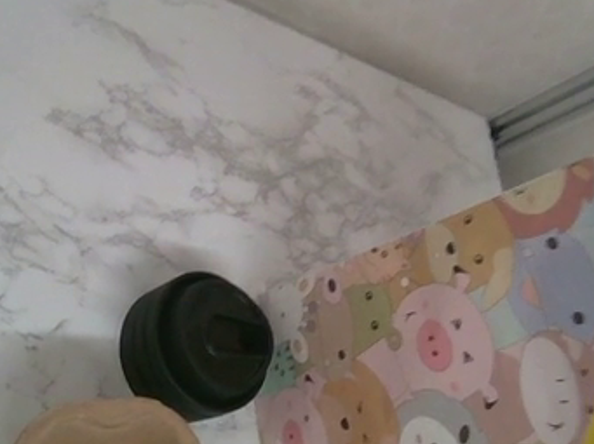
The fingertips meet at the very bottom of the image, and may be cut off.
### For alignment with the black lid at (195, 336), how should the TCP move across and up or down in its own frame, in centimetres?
left 3 cm, then down 19 cm

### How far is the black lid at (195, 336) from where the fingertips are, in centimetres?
approx 31 cm

